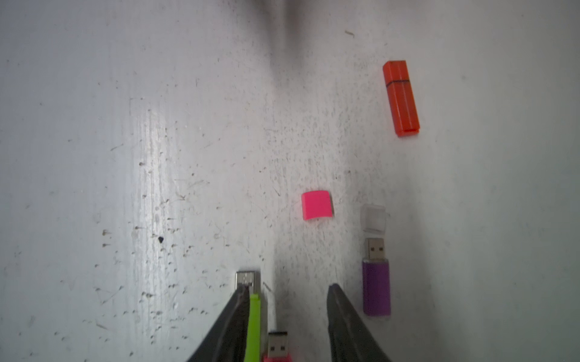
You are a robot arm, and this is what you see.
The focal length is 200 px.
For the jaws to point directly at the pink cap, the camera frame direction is up.
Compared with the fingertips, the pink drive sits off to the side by 0.7 cm left.
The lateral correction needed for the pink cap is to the right.
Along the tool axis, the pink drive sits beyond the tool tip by 0.5 cm.
